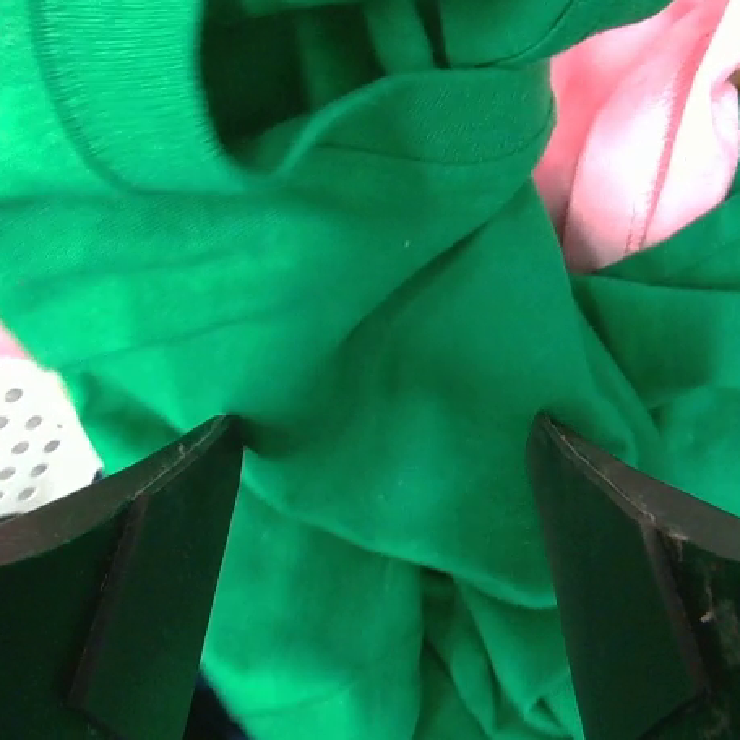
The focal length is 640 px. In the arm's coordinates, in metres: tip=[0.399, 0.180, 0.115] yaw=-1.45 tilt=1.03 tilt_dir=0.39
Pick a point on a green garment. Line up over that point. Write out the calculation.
Green garment: pixel (236, 189)
Where the gripper would land: (382, 434)
Gap right in the image ≈ 0.006 m (measured in the arm's xy plane; from this camera angle, the point appears left of the landing spot)
Gap up in the image ≈ 0.035 m
Image right, in the arm's axes = (cos(yaw), sin(yaw)) = (cos(-1.45), sin(-1.45)) = (0.121, -0.993)
Image up, in the arm's axes = (-sin(yaw), cos(yaw)) = (0.993, 0.121)
Move = gap right × image right + gap up × image up = 0.006 × (0.121, -0.993) + 0.035 × (0.993, 0.121) = (0.035, -0.002) m
New position = tip + move = (0.399, 0.180) + (0.035, -0.002) = (0.434, 0.178) m
Length of the move = √(0.035² + (-0.002)²) = 0.035 m
Lined up already (within 0.02 m)? 0.035 ≥ 0.02, so no
